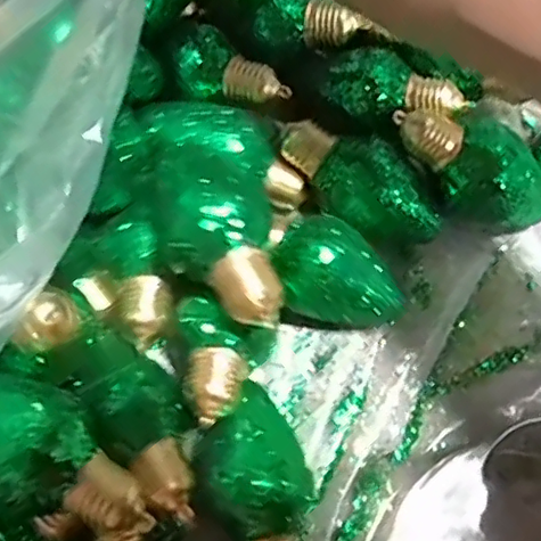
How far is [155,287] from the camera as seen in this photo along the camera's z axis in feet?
1.038

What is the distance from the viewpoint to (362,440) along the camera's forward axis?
1.107ft

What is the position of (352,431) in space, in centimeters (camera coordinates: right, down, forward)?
(4.3, 8.3, 33.9)

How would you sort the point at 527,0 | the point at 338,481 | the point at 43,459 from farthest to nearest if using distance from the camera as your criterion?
the point at 338,481, the point at 43,459, the point at 527,0

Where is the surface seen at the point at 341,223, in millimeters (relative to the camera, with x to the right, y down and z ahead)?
(36, -24, 336)

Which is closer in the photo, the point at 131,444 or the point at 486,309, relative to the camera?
the point at 131,444

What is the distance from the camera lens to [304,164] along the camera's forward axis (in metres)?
0.355

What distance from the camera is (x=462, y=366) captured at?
1.156ft

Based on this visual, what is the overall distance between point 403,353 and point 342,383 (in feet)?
0.122

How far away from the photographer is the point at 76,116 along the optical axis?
254 millimetres

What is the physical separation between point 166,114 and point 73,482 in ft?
0.611

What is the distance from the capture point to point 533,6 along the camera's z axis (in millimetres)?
209

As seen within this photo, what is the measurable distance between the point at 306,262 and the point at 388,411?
0.305ft

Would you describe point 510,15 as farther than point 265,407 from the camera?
No

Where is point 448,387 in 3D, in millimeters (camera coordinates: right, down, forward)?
(95, 63, 349)

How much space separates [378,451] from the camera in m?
0.336

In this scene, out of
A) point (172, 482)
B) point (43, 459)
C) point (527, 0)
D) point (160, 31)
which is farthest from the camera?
point (160, 31)

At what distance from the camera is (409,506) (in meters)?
0.328

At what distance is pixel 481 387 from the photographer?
13.73 inches

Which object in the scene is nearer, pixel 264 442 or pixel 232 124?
pixel 264 442

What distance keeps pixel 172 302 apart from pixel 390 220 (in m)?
0.125

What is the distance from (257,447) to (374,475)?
6.9cm

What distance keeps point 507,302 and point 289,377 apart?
0.129m
